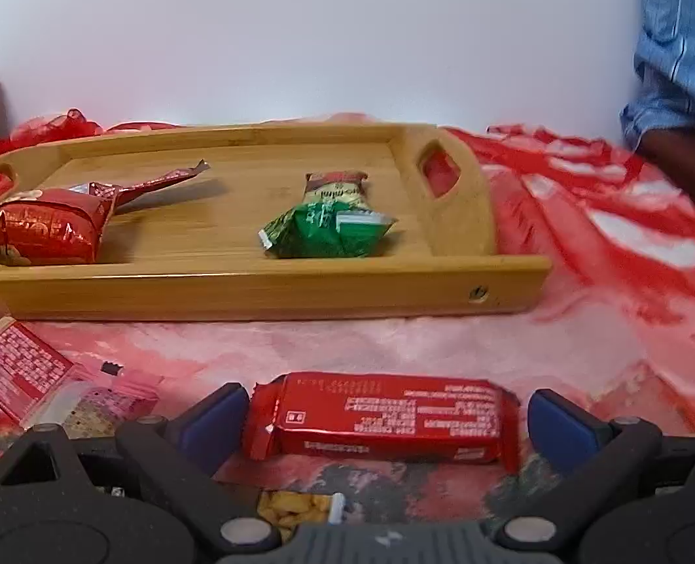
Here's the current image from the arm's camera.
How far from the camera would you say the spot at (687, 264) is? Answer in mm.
261
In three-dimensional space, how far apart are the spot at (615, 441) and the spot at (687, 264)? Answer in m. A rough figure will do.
0.25
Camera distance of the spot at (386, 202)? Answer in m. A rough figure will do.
0.29
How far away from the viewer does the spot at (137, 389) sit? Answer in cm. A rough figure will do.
15
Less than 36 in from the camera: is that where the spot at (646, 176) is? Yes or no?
Yes.
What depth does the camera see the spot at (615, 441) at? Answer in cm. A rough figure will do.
8
